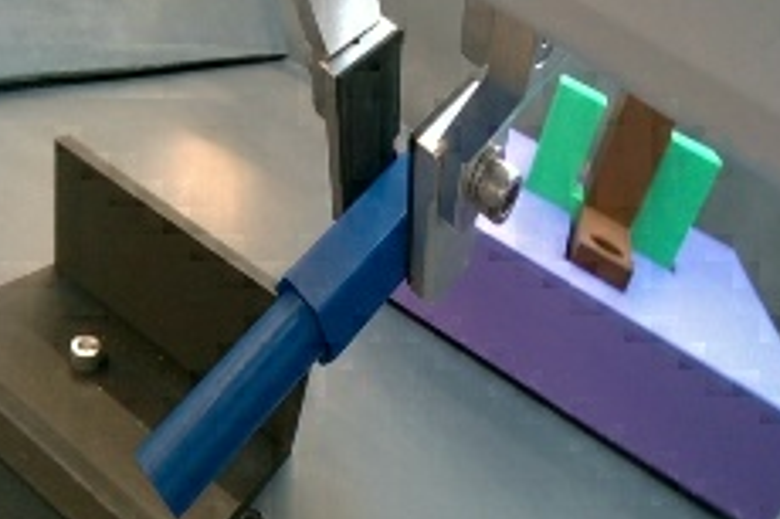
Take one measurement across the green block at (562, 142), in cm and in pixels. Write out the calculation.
Real size ≈ 3.1 cm
Opposite edges: (540, 136), (589, 150)
Size in pixels = √((589 − 540)² + (150 − 136)²) = 51 px
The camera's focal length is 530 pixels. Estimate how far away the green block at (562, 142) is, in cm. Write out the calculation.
Distance = focal length × real size / size in pixels = 530 × 3.1 / 51 = 32.2 cm
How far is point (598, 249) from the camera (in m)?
0.28
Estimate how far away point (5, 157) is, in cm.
27.9
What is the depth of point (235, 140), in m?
0.40
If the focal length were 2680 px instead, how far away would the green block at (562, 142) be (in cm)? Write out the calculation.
Distance = focal length × real size / size in pixels = 2680 × 3.1 / 51 = 162.9 cm
